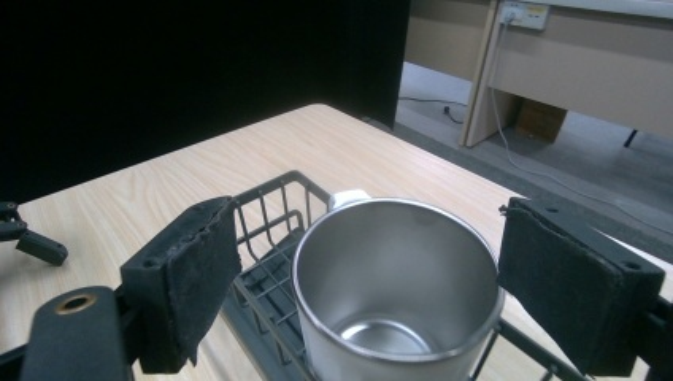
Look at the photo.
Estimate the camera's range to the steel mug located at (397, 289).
8.3 inches.
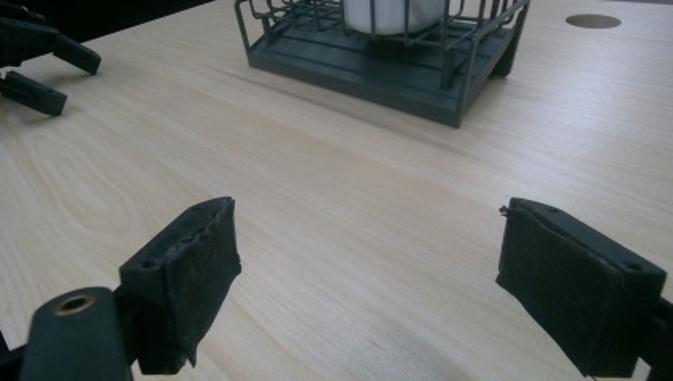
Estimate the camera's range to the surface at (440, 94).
9.4 inches.
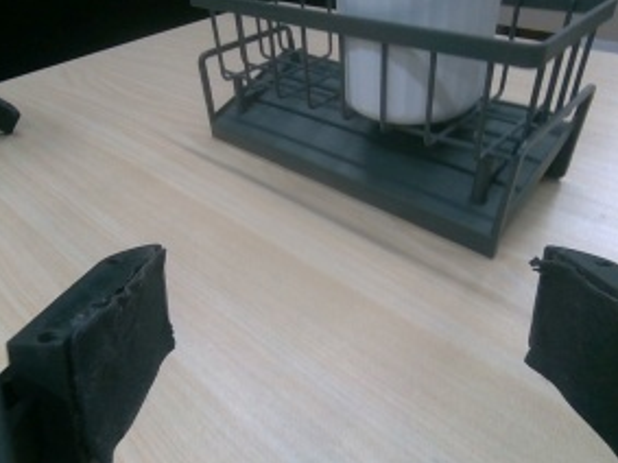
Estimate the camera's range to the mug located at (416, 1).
8.3 inches.
